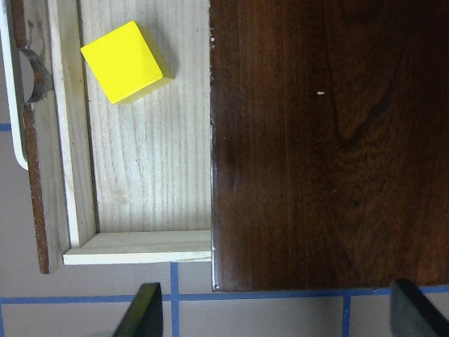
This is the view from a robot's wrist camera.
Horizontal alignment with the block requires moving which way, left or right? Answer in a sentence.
It's left for the block.

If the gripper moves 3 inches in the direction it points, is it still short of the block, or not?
yes

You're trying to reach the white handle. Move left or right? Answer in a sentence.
Pretty sure it's left.

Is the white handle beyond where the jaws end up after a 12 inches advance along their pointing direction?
no

